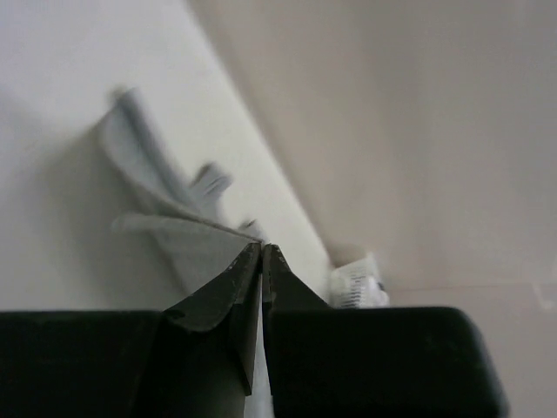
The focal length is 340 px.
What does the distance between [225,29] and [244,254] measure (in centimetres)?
51.3

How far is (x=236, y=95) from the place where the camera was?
0.587m

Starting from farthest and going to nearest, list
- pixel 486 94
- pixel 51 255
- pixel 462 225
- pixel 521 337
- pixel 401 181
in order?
pixel 521 337
pixel 462 225
pixel 401 181
pixel 486 94
pixel 51 255

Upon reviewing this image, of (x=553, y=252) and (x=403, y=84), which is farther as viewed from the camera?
(x=553, y=252)

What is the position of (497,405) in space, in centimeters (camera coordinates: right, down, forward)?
(2.0, 1.7, 2.9)

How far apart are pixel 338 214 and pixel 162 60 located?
53.8 centimetres

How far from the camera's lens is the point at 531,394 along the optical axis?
0.769 meters

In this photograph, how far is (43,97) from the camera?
0.911 ft

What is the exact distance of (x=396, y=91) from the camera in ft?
1.829

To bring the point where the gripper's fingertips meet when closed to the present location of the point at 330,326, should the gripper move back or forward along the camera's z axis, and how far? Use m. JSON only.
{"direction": "back", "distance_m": 0.117}

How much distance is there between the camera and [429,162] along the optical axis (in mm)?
655

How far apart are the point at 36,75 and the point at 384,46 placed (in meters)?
0.453

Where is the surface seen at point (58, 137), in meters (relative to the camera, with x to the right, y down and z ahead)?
(-0.180, -0.065, 0.284)

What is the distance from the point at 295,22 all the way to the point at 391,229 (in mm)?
529

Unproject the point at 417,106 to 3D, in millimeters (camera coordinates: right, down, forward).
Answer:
(247, -182, 573)

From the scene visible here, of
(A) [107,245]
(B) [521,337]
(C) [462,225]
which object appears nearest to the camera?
(A) [107,245]

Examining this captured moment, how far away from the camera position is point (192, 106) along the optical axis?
1.524 ft

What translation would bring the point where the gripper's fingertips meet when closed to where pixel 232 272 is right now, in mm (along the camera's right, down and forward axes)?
(-8, 2, -43)

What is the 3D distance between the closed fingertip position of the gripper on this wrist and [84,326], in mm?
117

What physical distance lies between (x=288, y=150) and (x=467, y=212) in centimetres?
42.0

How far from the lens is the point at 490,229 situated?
0.768 m

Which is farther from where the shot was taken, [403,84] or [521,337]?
[521,337]

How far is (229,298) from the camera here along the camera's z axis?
0.086 metres

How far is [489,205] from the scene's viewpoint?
2.336 ft

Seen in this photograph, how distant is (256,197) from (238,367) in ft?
1.764

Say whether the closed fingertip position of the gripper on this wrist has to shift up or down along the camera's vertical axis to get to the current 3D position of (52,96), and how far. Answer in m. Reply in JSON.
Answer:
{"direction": "up", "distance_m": 0.116}

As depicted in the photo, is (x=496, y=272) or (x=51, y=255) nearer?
(x=51, y=255)
